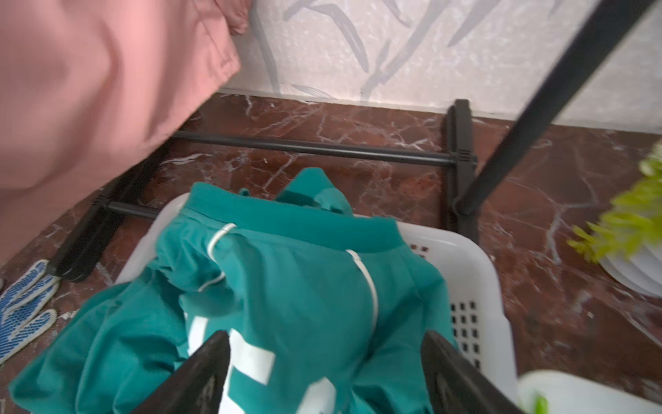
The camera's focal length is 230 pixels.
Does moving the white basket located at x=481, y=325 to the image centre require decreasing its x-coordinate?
Yes
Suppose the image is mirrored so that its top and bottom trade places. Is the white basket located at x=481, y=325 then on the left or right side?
Right
